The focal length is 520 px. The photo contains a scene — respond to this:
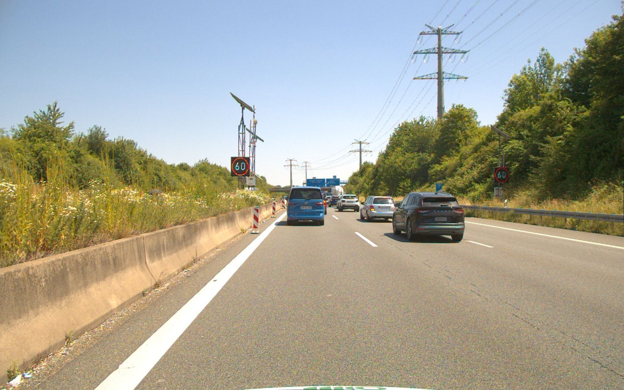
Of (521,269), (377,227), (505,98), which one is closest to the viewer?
(521,269)

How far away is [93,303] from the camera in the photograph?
6.13m

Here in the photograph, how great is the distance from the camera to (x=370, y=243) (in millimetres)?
16621

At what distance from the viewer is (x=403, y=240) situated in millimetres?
17755

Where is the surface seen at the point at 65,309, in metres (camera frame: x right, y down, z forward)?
(-2.63, 1.17, 5.49)

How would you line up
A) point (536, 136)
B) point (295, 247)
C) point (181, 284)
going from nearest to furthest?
point (181, 284) → point (295, 247) → point (536, 136)

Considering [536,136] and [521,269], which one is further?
[536,136]

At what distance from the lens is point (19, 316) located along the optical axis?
464cm

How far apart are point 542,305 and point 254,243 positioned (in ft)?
33.7

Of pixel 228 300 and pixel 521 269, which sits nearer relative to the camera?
pixel 228 300

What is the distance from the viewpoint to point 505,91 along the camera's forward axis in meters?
55.9

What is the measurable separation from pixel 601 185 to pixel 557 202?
385cm

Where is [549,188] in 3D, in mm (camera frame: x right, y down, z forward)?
(15958, -243, 36014)

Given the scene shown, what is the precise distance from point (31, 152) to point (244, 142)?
35066 millimetres

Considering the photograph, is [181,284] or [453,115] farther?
[453,115]

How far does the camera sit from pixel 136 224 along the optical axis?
922 centimetres

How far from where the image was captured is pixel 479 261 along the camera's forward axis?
12235mm

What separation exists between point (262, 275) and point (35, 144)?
181ft

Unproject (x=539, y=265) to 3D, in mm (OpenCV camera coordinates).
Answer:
(4941, 1551, 11654)

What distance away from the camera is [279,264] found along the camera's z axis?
1148 centimetres

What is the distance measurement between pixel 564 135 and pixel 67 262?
130ft

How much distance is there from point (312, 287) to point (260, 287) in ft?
2.84

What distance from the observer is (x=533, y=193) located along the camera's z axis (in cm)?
3611
